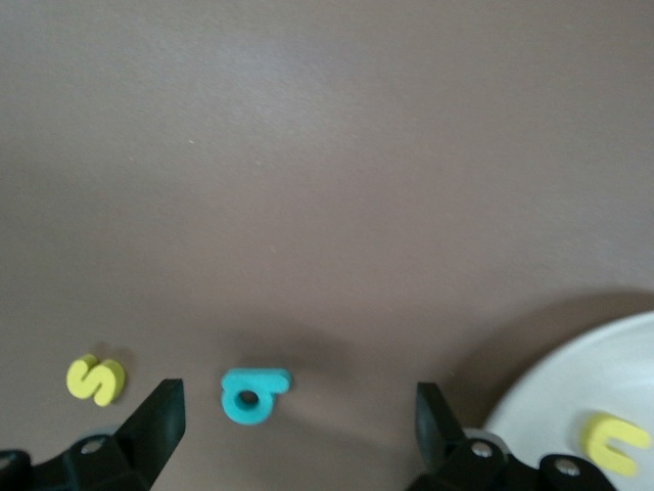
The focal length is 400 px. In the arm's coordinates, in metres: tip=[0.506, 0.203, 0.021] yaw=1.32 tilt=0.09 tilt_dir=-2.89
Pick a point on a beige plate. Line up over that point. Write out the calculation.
Beige plate: pixel (573, 399)
Where the gripper would land: (309, 366)
Error right in the picture ≈ 0.123 m
Error up in the picture ≈ -0.014 m
Picture right, in the arm's axes = (cos(yaw), sin(yaw)) = (cos(1.32), sin(1.32)) = (0.248, 0.969)
Picture up, in the arm's axes = (-sin(yaw), cos(yaw)) = (-0.969, 0.248)
Move = error right * picture right + error up * picture up = 0.123 * (0.248, 0.969) + (-0.014) * (-0.969, 0.248) = (0.044, 0.116) m
Target = tip + move = (0.506, 0.203) + (0.044, 0.116) = (0.550, 0.319) m
Distance to move = sqrt(0.044^2 + 0.116^2) = 0.124 m
Lined up already (within 0.02 m)? 0.124 >= 0.02, so no
